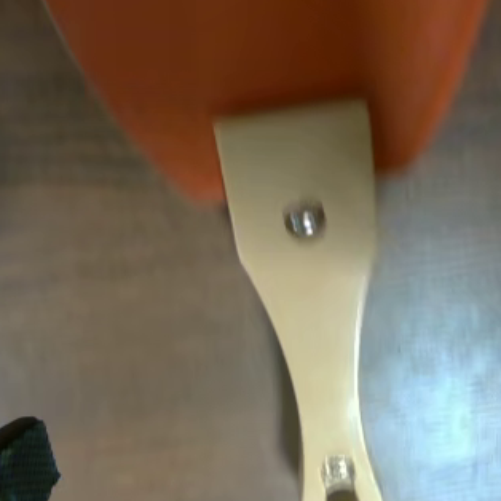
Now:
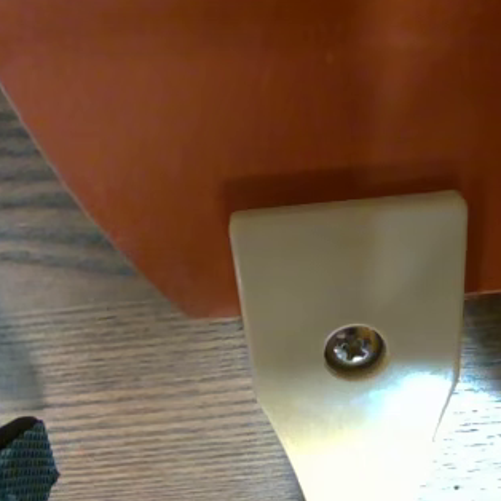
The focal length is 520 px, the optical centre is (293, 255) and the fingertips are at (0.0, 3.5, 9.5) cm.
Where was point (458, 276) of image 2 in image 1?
[369, 162]
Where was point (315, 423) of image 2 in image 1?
[281, 277]
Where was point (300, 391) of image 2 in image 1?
[270, 253]
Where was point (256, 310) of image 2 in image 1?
[235, 189]
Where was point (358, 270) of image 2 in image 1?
[302, 158]
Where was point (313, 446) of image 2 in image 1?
[280, 293]
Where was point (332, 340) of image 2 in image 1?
[290, 214]
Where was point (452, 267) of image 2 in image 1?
[364, 153]
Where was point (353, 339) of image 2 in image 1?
[304, 213]
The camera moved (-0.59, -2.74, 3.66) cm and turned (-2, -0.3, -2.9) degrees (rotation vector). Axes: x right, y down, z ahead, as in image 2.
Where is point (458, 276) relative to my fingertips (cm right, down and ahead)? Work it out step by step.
In image 1: (369, 162)
Lens distortion: small
Without the rotation = (369, 162) rotated by (2, 0.3, 2.9) degrees = (377, 147)
Disparity in y = 147 − 276 = -129 px
Pixels from centre = 147 − 255 = -108 px
Depth = (focal length × move down − pixels from centre × move ahead) ÷ disparity = (520 × (-2.74) − (-108) × 3.66) ÷ (-129) = (-1424.8 − (-395.28)) ÷ (-129) = -1029.52 ÷ (-129) = 8.0 cm
Right of the camera = (x − centre x) × depth ÷ focal length = (458 − 293) × 8.0 ÷ 520 = 2.5 cm
Down from the camera = (y − centre y) × depth ÷ focal length = (276 − 255) × 8.0 ÷ 520 = 0.3 cm
Offset = (right, down, depth) − fingertips = (2.5, 0.3, 8.0) − (0.0, 3.5, 9.5) = (2.5, -3.2, -1.5) cm
Would the fingertips close on that exact spot? no
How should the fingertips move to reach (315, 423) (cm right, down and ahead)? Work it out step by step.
In image 1: (281, 277)
Lens distortion: small
Without the rotation = (281, 277) rotated by (2, 0.3, 2.9) degrees = (283, 258)
Disparity in y = 258 − 423 = -165 px
Pixels from centre = 258 − 255 = 3 px
Depth = (focal length × move down − pixels from centre × move ahead) ÷ disparity = (520 × (-2.74) − 3 × 3.66) ÷ (-165) = (-1424.8 − 10.98) ÷ (-165) = -1435.78 ÷ (-165) = 8.7 cm
Right of the camera = (x − centre x) × depth ÷ focal length = (315 − 293) × 8.7 ÷ 520 = 0.4 cm
Down from the camera = (y − centre y) × depth ÷ focal length = (423 − 255) × 8.7 ÷ 520 = 2.8 cm
Offset = (right, down, depth) − fingertips = (0.4, 2.8, 8.7) − (0.0, 3.5, 9.5) = (0.4, -0.7, -0.8) cm
Would the fingertips close on that exact spot? yes
